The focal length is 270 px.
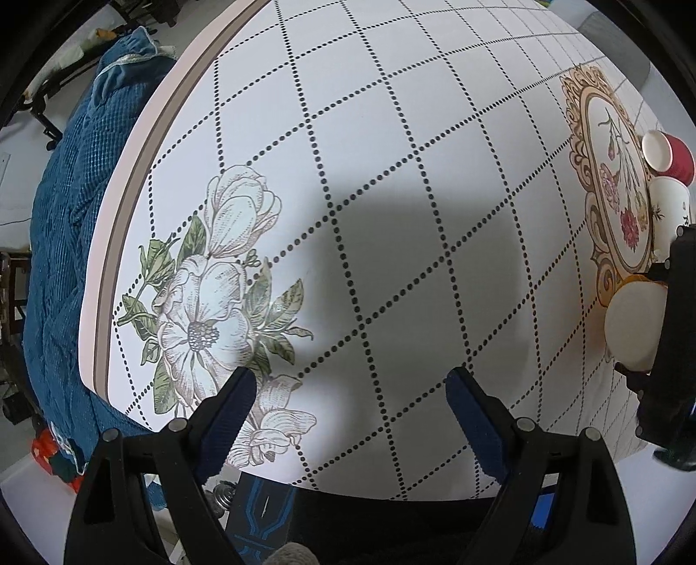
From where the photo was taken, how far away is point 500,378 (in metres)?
0.19

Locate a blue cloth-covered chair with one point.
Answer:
[74,239]

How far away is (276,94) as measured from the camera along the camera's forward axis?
0.17 meters

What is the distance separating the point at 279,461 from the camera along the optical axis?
0.18m

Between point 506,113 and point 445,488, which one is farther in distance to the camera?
point 445,488

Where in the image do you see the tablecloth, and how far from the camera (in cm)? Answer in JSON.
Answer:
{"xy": [391, 195], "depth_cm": 17.6}

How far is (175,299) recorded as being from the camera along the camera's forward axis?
6.98 inches

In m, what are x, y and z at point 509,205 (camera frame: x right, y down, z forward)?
(0.129, -0.070, 0.176)

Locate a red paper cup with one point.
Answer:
(669, 154)

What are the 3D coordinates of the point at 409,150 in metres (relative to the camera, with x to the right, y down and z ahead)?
(0.045, -0.105, 0.172)

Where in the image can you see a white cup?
(668,209)

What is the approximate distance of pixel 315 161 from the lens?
0.17m

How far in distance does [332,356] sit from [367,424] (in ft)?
0.20

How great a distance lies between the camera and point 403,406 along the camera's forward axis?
186 millimetres

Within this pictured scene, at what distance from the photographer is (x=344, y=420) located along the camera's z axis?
0.18 metres

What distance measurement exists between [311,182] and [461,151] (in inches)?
4.62

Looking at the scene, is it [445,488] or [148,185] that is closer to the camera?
[148,185]

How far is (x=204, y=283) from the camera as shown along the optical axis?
0.581 feet

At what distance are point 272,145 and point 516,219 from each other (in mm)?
200
